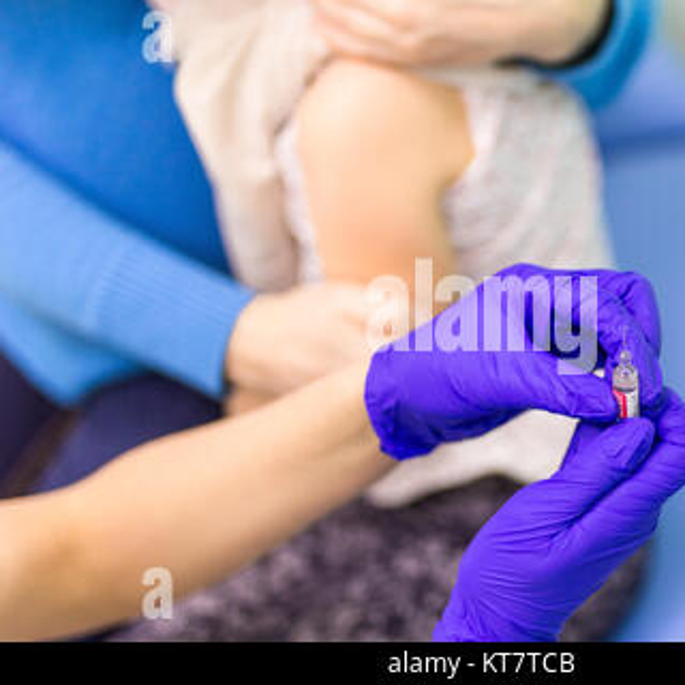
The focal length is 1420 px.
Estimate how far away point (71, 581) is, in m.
0.717
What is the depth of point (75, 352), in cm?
90.3
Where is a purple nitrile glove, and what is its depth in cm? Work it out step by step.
Location: (514, 356)
Edges: (367, 405), (656, 309)
Apparent size = √((656 − 367)² + (405 − 309)²) = 305 px
Physical size ≈ 14.0 cm
Distance from the camera = focal length × physical size ÷ apparent size = 1420 × 14.0 ÷ 305 = 65.2 cm
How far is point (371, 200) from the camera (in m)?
0.727
